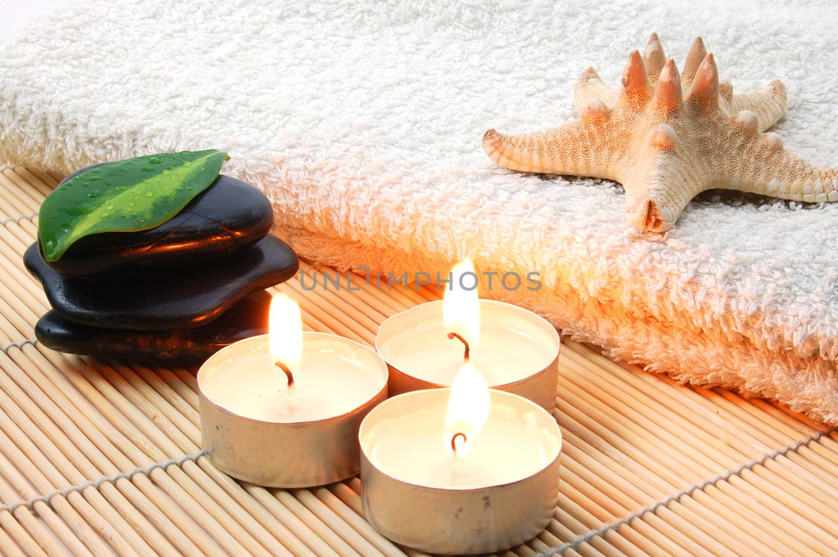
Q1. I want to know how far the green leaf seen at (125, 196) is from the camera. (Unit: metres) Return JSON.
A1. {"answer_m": 0.290}

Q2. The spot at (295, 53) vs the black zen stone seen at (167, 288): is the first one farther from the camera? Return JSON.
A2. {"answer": true}

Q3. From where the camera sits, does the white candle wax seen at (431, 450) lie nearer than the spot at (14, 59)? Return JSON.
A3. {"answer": true}

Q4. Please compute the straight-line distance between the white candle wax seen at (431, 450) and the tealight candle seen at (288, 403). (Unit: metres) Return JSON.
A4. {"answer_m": 0.031}

